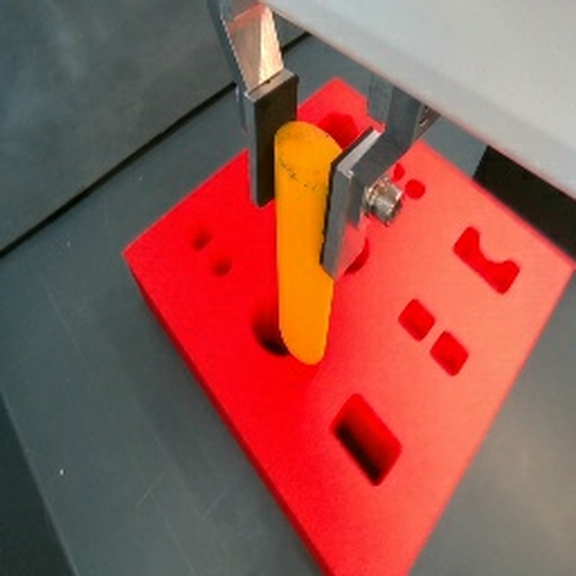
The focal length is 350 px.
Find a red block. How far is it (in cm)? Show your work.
Pixel: (365, 448)
Opposite edges: (234, 434), (510, 213)
Size in pixels = √((510 - 234)² + (434 - 213)²) = 354 px
Physical size ≈ 23.4 cm
Distance from the camera = focal length · physical size / size in pixels = 350 · 23.4 / 354 = 23.1 cm
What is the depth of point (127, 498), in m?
0.229
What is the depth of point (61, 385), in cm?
26.0
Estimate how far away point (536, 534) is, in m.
0.221
